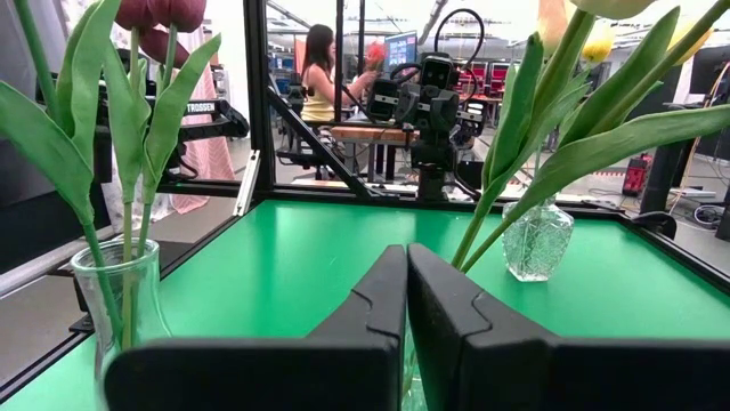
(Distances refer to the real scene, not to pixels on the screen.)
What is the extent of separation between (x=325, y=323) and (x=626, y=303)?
521 millimetres

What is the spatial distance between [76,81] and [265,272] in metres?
0.370

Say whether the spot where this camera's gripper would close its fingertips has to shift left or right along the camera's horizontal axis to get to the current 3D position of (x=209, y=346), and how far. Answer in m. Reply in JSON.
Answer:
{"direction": "left", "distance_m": 0.025}

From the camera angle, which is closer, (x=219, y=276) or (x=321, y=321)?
(x=321, y=321)

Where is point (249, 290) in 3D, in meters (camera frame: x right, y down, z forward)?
(-0.143, 0.108, 0.464)

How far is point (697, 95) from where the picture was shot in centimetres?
333.8

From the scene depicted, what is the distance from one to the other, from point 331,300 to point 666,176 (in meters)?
3.068

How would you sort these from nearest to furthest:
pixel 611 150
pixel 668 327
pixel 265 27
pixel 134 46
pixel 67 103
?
pixel 611 150, pixel 67 103, pixel 134 46, pixel 668 327, pixel 265 27

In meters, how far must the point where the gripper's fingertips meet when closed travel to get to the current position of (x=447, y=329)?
0.040

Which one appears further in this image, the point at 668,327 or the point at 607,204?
the point at 607,204

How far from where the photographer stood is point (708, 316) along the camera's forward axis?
433 mm

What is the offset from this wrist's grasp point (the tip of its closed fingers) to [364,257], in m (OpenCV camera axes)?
(-0.009, 0.062, 0.452)

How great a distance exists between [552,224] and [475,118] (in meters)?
0.213

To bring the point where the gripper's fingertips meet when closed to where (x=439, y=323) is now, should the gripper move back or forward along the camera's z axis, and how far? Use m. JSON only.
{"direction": "back", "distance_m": 0.035}

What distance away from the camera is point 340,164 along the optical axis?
80.9 cm

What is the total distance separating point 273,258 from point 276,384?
0.530 m

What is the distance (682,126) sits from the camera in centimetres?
11.8

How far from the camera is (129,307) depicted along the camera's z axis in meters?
0.224

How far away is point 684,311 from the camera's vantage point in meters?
0.441

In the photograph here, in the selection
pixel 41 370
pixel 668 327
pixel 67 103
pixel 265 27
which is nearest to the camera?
pixel 67 103

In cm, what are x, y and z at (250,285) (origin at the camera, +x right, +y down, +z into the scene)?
(-14.5, 10.5, 47.6)

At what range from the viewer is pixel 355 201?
818 millimetres

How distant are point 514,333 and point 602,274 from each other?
0.565 m

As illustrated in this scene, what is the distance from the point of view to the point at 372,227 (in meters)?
0.677

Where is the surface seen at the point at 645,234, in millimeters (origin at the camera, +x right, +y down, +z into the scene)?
(495, 54, 647)

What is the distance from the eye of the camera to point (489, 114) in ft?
2.092
